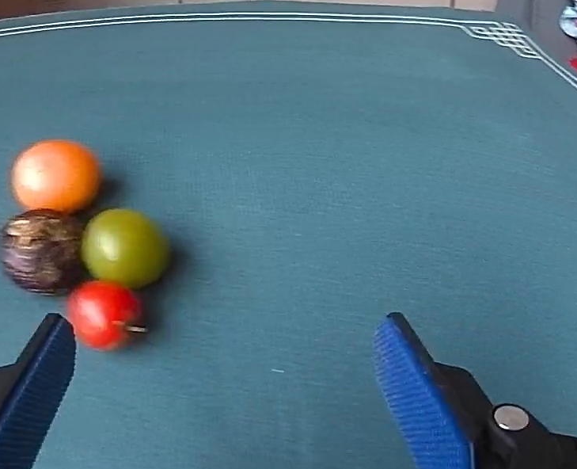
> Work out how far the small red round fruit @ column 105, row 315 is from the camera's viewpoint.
16.9 cm
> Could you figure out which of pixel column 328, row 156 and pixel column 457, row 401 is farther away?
pixel column 328, row 156
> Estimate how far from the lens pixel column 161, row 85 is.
30.6 cm
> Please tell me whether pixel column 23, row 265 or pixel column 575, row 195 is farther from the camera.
pixel column 575, row 195
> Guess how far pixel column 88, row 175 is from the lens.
21.0 cm
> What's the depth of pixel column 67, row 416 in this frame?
15.9 cm
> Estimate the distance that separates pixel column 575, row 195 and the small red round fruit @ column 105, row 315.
29.1 cm
